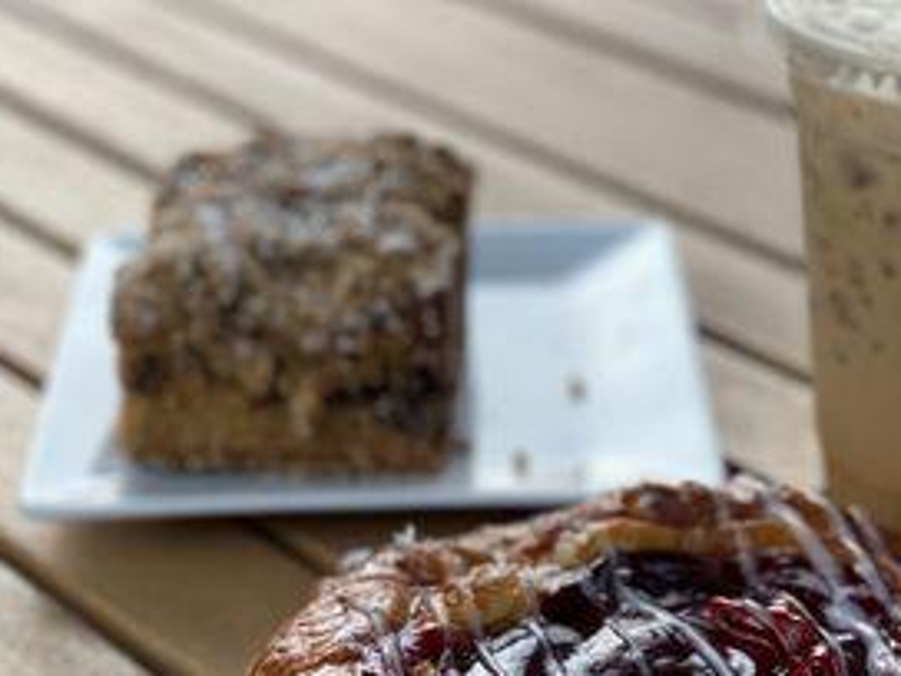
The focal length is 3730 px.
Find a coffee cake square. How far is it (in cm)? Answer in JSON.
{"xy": [299, 309], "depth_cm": 76.4}
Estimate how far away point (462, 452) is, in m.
0.773
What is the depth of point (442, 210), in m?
0.803
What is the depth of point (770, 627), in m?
0.630
